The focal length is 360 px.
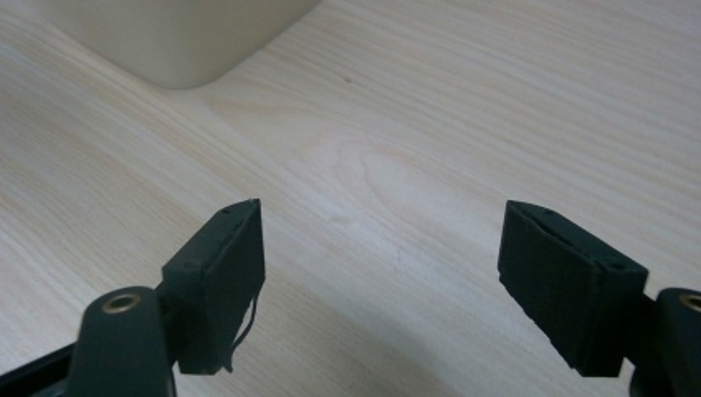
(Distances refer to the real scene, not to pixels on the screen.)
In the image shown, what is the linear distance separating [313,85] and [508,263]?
14.6cm

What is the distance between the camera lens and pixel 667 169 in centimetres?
18.1

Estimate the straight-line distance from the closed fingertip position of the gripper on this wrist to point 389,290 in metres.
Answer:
0.04

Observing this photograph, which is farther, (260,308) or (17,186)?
(17,186)

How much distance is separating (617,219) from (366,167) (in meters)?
0.12

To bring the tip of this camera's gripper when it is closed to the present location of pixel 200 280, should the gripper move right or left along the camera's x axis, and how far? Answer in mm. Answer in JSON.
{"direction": "left", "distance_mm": 36}

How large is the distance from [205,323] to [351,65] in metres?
0.18

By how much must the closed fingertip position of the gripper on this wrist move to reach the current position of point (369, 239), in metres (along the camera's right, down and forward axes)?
(0.000, 0.008, 0.039)

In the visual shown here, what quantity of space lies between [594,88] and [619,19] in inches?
3.47

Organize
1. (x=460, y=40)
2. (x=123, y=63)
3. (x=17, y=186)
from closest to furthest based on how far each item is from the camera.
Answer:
(x=17, y=186)
(x=123, y=63)
(x=460, y=40)

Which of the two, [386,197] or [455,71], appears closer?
[386,197]

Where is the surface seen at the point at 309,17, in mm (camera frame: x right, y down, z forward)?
(-25, -119, 233)

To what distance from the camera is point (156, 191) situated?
6.24 inches

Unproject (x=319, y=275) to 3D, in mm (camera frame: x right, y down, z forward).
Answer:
(-12, 30, 142)

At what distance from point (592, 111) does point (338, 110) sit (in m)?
0.14

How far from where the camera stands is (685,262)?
0.15 metres

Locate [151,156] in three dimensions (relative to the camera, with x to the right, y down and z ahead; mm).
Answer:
(-93, -20, 169)

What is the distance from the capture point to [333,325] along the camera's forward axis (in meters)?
0.13

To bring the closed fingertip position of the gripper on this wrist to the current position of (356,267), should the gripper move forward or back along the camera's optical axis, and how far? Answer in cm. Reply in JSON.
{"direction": "forward", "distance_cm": 3.3}

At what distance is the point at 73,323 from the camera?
12.8cm

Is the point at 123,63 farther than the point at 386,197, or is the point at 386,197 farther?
the point at 123,63

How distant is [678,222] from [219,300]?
0.20 m

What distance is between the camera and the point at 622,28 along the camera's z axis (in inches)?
9.68

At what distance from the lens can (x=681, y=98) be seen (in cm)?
21.0

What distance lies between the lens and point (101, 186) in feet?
0.52

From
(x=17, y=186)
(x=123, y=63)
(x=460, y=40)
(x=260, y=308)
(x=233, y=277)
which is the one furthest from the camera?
(x=460, y=40)

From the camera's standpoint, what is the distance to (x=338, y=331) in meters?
0.13
